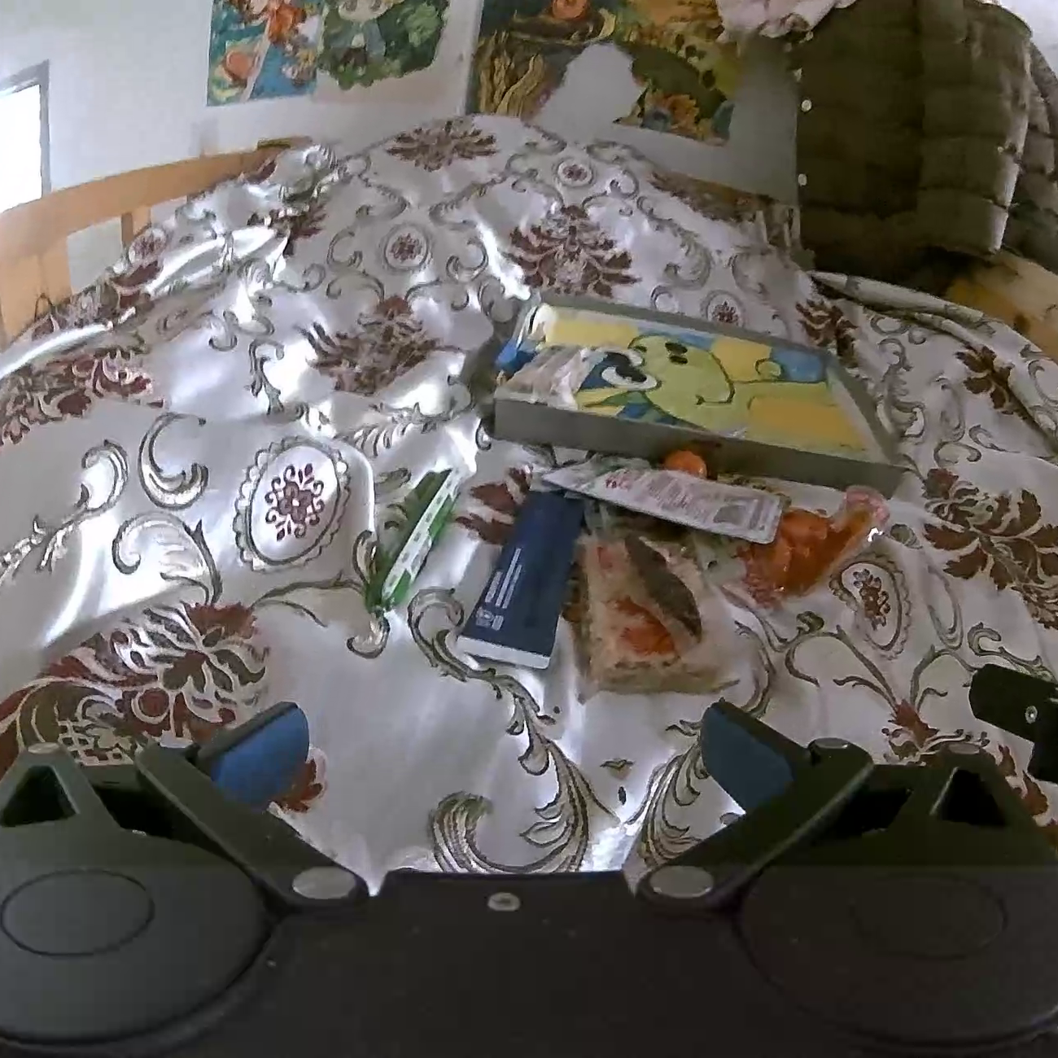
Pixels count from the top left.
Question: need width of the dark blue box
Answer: approximately 0.042 metres

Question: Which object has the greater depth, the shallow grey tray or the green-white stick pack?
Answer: the shallow grey tray

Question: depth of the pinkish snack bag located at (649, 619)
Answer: approximately 0.307 metres

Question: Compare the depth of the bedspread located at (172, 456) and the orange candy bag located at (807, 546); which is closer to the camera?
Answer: the bedspread

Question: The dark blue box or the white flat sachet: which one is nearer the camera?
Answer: the dark blue box

